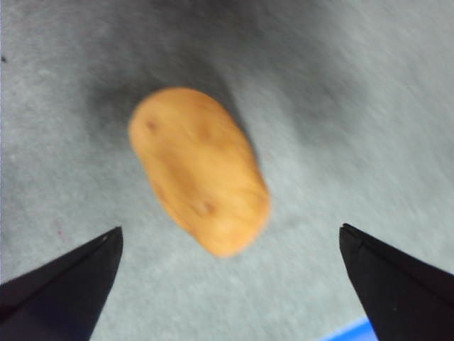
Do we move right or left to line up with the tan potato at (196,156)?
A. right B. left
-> B
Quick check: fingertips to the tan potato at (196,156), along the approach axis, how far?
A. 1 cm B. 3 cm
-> B
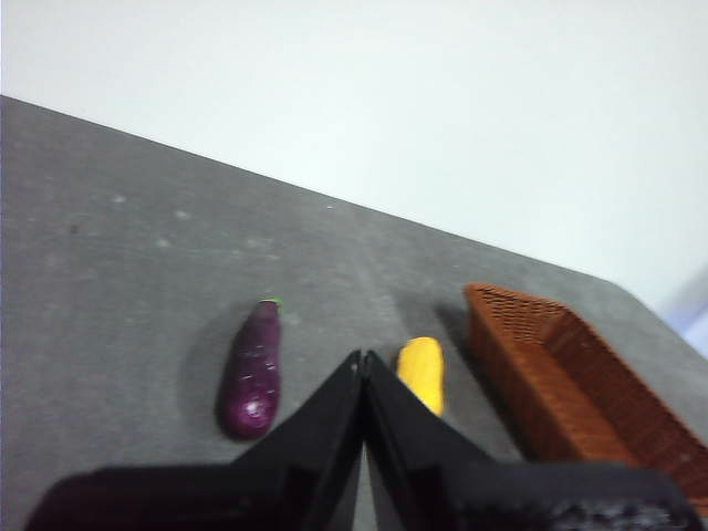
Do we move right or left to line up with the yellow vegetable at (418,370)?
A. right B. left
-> A
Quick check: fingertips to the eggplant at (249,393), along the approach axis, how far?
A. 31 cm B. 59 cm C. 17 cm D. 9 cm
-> C
